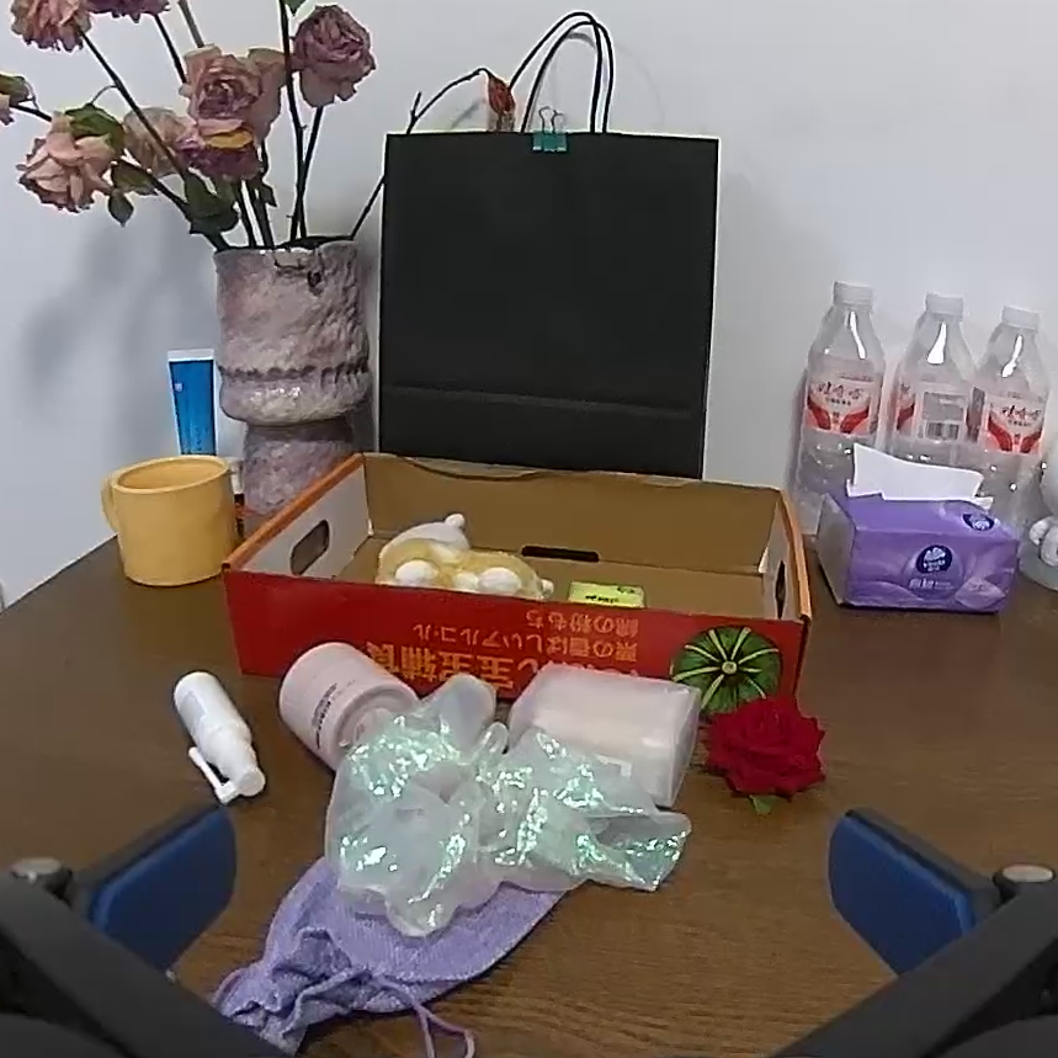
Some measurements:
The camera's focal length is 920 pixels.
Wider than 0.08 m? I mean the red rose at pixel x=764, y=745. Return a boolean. false
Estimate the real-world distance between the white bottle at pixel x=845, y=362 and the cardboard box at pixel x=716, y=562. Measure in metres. Best guess: 0.195 m.
